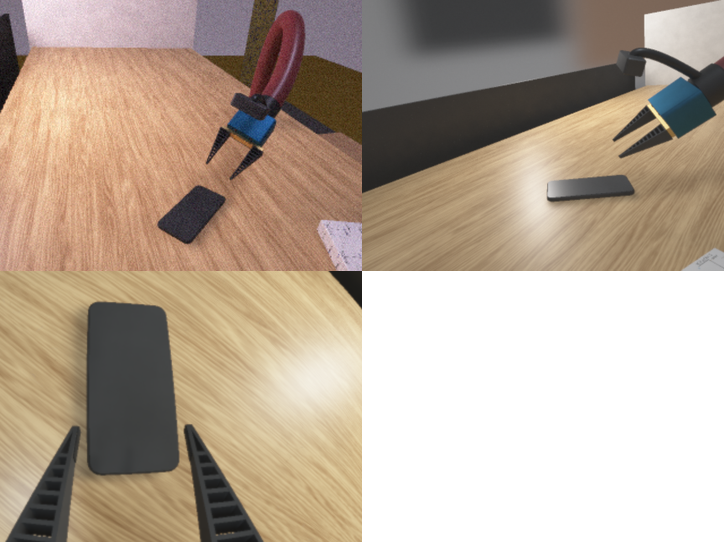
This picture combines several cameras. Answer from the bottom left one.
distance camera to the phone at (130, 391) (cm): 20.3
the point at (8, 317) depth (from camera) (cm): 18.4
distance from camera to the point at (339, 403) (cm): 31.5
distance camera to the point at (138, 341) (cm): 21.5
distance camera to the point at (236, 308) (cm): 28.0
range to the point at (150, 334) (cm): 22.1
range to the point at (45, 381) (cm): 18.7
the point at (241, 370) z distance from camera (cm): 26.0
